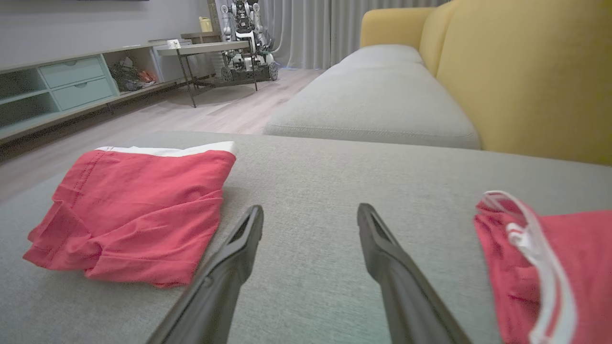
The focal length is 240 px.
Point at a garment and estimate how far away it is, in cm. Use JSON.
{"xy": [129, 210], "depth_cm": 22.2}
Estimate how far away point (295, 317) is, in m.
0.169
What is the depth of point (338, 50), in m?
3.367
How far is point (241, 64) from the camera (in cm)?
282.8
